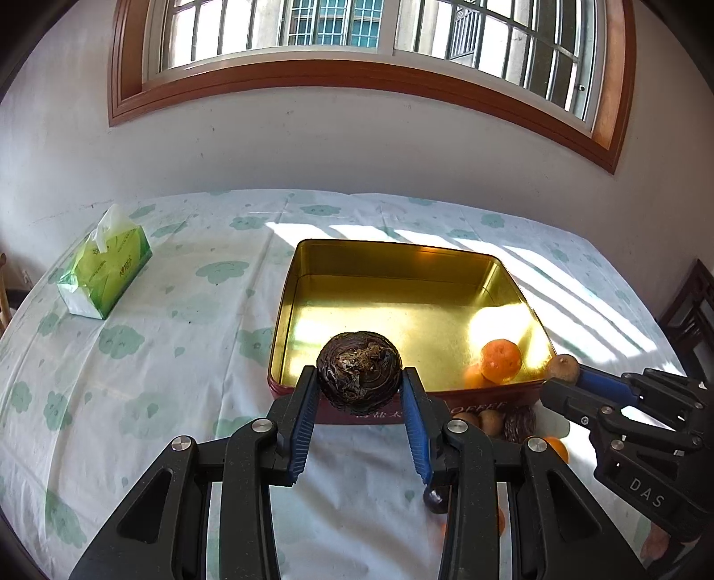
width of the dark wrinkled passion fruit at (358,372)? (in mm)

35 millimeters

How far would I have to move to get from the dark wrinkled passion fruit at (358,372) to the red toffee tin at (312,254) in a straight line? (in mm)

208 millimeters

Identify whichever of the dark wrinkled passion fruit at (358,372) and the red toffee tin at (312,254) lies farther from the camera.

the red toffee tin

